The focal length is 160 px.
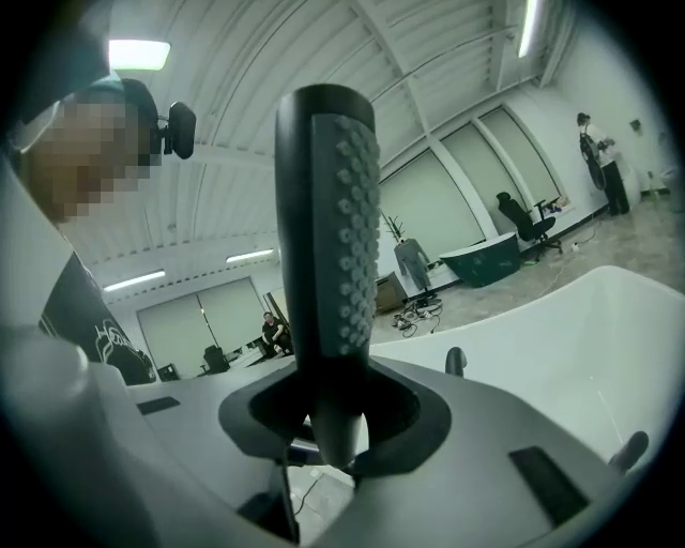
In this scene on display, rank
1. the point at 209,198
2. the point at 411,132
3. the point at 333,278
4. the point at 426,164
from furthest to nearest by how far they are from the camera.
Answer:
the point at 426,164
the point at 411,132
the point at 209,198
the point at 333,278

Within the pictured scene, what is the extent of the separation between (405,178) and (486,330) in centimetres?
313.7

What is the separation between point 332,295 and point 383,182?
11.878ft

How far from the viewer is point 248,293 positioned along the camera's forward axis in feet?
14.835

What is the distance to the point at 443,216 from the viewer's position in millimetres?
2559

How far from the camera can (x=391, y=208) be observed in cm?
305.4

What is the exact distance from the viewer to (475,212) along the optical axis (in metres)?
2.168

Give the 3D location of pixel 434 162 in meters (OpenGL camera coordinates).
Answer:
(1.731, 2.109, -2.365)

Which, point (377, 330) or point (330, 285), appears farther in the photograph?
point (377, 330)

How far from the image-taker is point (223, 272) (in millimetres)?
4075

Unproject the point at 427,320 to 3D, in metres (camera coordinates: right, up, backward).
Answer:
(1.198, -0.604, -2.017)

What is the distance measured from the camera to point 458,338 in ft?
2.017

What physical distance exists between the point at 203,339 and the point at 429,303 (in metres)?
5.108

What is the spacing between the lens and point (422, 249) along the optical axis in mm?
2647

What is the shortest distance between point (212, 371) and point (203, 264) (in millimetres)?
2619

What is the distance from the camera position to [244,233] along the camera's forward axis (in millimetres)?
3016

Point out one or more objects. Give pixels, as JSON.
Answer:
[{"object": "nubbed handle", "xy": [328, 247]}]

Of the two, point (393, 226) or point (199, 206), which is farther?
point (393, 226)
